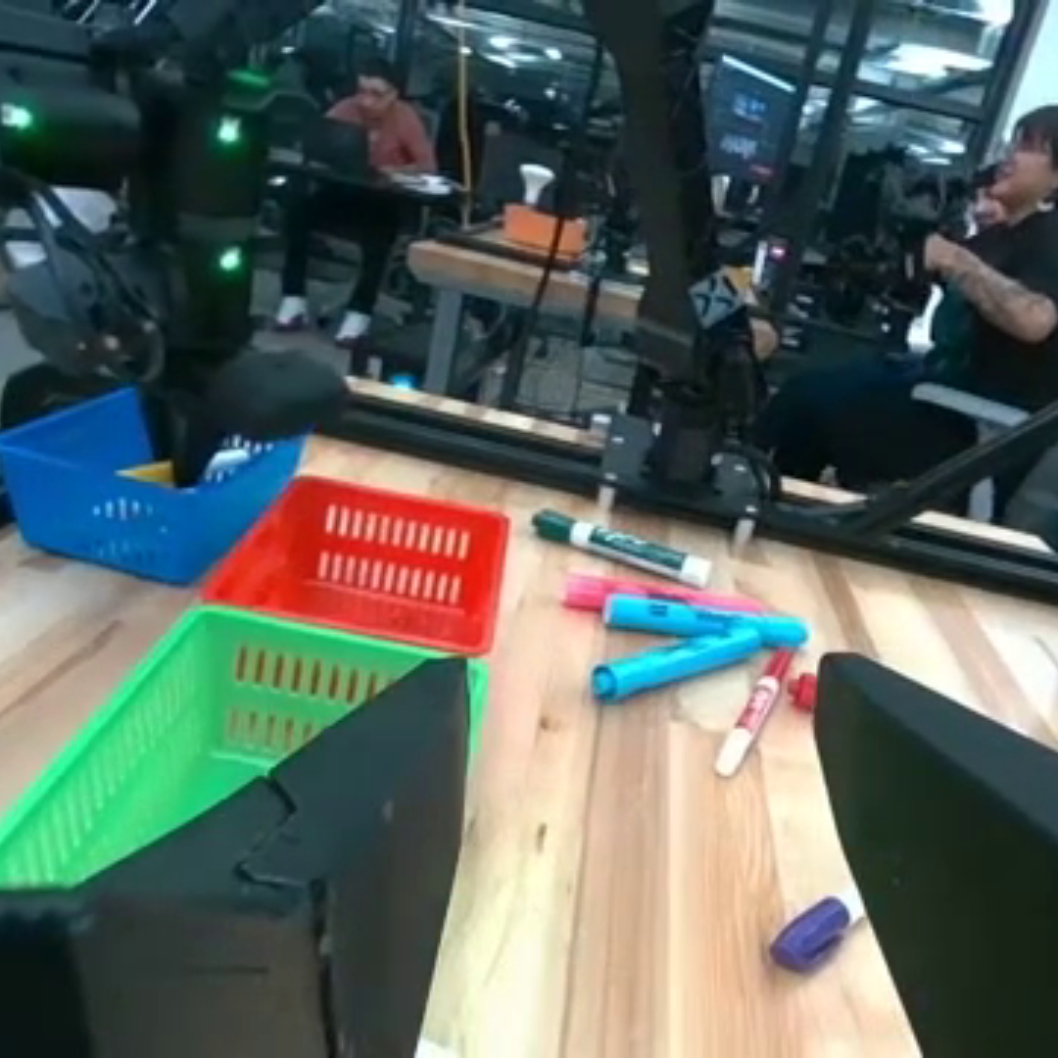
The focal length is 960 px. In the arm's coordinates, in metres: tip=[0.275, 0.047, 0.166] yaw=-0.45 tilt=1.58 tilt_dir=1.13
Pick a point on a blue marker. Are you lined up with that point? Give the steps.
Blue marker: pixel (686, 659)
Going straight down, the gripper lands: below the image
Error right in the image ≈ 0.076 m
Error up in the image ≈ 0.346 m
Image right, in the arm's axes = (cos(yaw), sin(yaw)) = (cos(-0.45), sin(-0.45)) = (0.900, -0.435)
Image up, in the arm's axes = (-sin(yaw), cos(yaw)) = (0.435, 0.900)
Move = error right * image right + error up * image up = 0.076 * (0.900, -0.435) + 0.346 * (0.435, 0.900) = (0.219, 0.278) m
New position = tip + move = (0.275, 0.047) + (0.219, 0.278) = (0.494, 0.325) m
Distance to move = sqrt(0.219^2 + 0.278^2) = 0.354 m
Lined up (within 0.02 m)? 0.354 >= 0.02, so no
